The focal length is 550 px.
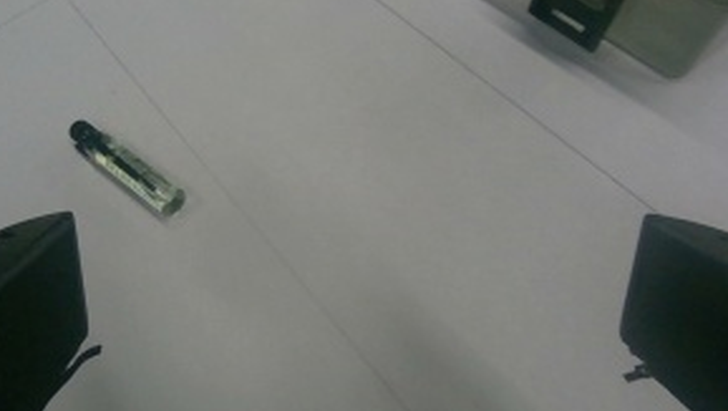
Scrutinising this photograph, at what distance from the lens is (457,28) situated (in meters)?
0.205

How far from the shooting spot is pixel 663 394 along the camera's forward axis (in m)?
0.147

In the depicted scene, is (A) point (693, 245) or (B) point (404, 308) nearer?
(A) point (693, 245)

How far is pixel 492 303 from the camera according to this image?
0.158 meters

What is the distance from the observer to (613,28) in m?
0.188

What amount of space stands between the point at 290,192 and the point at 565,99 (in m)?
0.095

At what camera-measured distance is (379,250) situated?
0.543 ft

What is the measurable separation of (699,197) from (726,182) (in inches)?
0.39

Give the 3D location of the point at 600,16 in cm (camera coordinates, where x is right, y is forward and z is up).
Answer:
(7.3, 18.0, 5.9)

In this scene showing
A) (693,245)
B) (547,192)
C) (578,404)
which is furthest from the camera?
(547,192)

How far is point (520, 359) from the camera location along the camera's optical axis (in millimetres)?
151

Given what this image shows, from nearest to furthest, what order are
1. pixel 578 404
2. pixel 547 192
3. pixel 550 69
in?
pixel 578 404 < pixel 547 192 < pixel 550 69

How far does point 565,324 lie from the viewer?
15.5 cm

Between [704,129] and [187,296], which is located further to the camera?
[704,129]

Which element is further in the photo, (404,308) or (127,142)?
(127,142)

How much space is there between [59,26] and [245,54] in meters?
0.084

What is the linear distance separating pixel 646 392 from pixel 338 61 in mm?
138

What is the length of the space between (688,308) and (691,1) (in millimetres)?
116

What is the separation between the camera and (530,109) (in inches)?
7.38

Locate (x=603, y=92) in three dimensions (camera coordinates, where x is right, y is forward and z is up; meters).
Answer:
(0.077, 0.189, 0.037)

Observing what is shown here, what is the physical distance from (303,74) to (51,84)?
9.9cm

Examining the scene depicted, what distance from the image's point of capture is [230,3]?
21.5cm

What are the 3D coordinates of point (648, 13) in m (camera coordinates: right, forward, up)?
(0.085, 0.176, 0.058)
